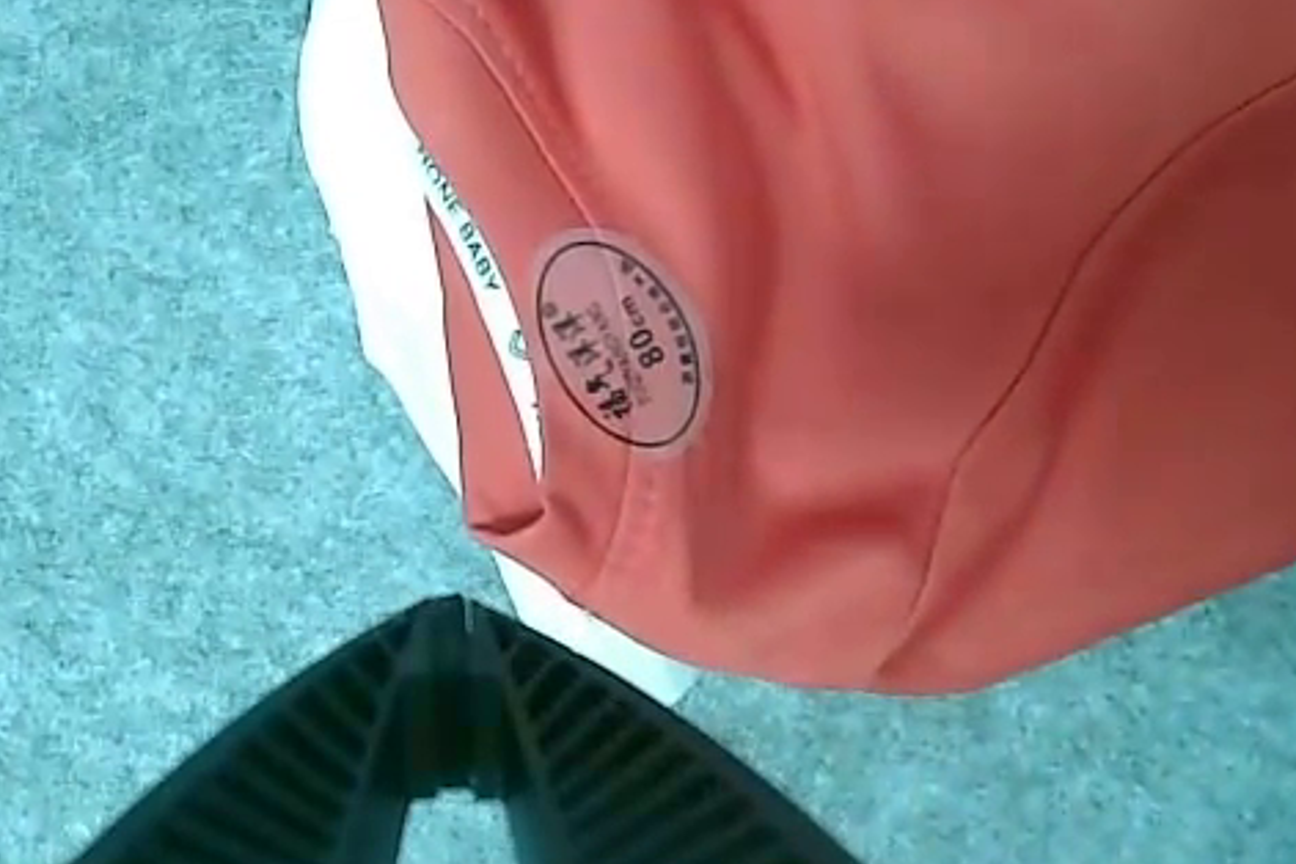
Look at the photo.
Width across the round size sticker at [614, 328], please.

Something like 2.2 centimetres.

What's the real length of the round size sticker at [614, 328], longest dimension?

I'd put the round size sticker at [614, 328] at 3.5 centimetres.

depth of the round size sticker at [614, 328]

Close to 18.7 centimetres.

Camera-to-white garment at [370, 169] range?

Around 22.3 centimetres.

